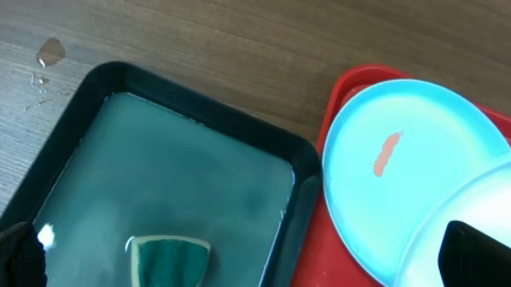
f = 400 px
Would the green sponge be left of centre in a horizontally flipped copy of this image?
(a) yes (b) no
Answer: (b)
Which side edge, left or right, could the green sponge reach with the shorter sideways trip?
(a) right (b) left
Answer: (b)
